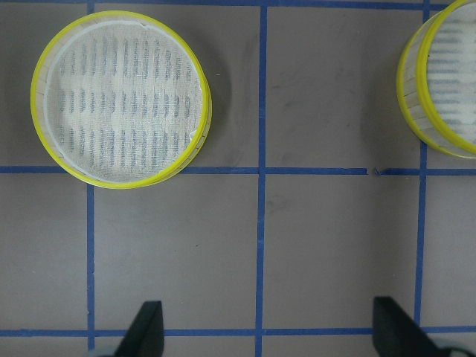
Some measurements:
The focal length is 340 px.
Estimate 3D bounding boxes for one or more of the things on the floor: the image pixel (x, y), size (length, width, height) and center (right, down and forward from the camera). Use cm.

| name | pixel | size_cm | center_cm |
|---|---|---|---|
| round yellow-rimmed white basket | [119, 99] | [21.0, 20.6, 7.0] | [-14.2, -9.8, 44.6] |

